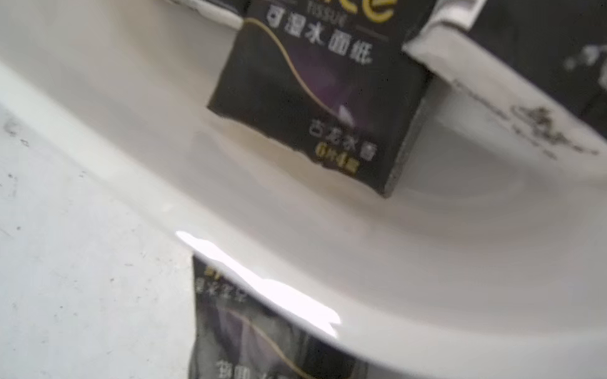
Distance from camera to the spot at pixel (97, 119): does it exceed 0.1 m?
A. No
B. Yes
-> A.
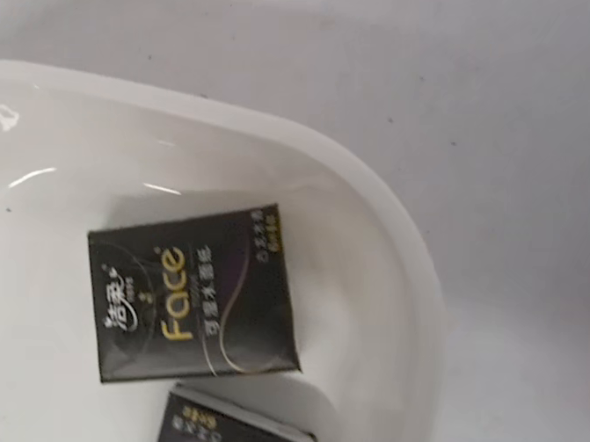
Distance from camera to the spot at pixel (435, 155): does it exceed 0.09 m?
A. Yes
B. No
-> A.
